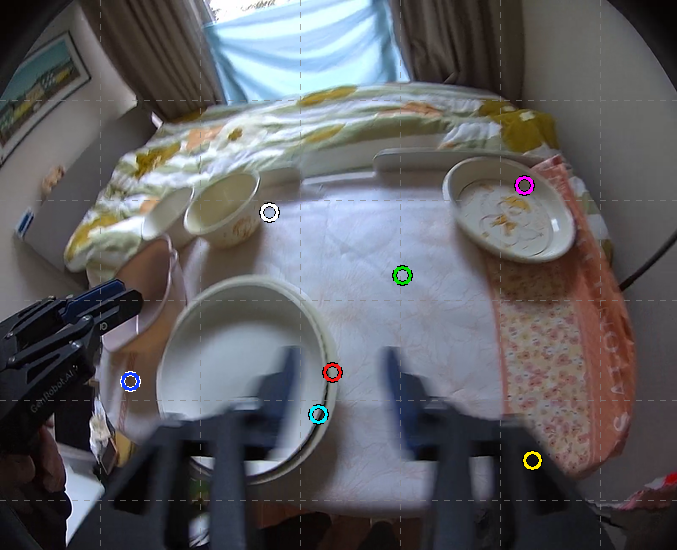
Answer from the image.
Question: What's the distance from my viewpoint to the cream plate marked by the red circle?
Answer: 188 mm

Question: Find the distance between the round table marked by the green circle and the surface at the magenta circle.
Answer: 231 mm

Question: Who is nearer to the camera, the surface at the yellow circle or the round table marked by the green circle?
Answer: the surface at the yellow circle

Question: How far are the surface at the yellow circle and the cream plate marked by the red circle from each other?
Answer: 153 mm

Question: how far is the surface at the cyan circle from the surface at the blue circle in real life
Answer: 286 mm

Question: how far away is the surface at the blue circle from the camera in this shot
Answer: 255 mm

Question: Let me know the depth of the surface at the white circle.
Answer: 343 mm

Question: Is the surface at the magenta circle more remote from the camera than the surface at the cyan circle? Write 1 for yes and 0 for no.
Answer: 1

